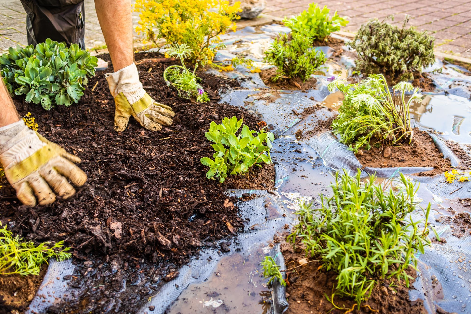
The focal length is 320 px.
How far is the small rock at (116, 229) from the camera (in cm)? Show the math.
Opposite edges: (116, 221), (116, 238)
True span ≈ 10.2 cm
Apparent span = 238 - 221 = 17 px
Depth = focal length * true span / apparent span = 320 * 10.2 / 17 = 192.0 cm
